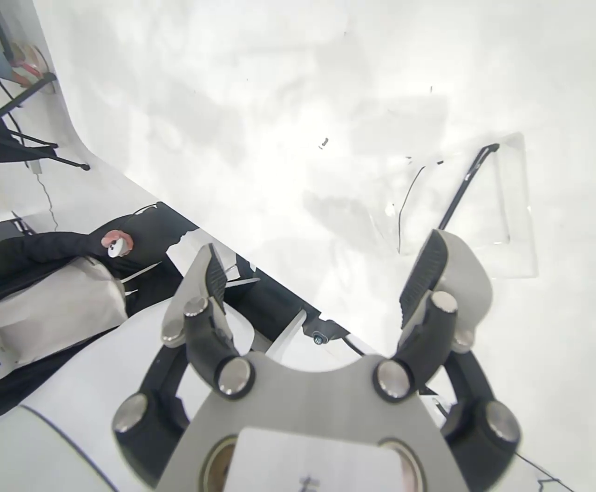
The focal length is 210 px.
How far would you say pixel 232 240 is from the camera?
311mm

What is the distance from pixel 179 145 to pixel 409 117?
0.28 metres

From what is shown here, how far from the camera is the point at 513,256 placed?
0.17 metres

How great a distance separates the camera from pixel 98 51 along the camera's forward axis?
0.27m

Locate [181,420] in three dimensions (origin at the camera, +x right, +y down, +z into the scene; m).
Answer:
(-0.043, 0.060, 0.066)

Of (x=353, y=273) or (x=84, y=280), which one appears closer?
(x=353, y=273)

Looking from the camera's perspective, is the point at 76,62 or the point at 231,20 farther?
the point at 76,62

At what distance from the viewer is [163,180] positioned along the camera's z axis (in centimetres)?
32.0

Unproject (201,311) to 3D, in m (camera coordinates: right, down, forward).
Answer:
(-0.046, 0.033, 0.083)

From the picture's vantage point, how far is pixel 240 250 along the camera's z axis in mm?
313

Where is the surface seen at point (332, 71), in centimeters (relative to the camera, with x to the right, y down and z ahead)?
(1.3, -13.0, 17.0)

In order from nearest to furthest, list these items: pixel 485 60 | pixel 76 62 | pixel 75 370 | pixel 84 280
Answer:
pixel 485 60, pixel 75 370, pixel 76 62, pixel 84 280

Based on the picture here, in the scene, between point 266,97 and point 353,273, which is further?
point 353,273

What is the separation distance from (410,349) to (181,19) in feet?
1.08

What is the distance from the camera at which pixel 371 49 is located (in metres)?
0.15

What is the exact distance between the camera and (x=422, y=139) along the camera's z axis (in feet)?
0.53

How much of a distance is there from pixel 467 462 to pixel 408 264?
0.16 metres

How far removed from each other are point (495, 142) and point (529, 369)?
215mm

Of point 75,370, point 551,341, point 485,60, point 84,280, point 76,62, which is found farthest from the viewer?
point 84,280

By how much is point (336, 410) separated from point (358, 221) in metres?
0.17

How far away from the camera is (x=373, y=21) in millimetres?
147

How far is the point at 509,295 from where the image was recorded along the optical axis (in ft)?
0.59

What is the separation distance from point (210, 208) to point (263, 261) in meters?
0.11
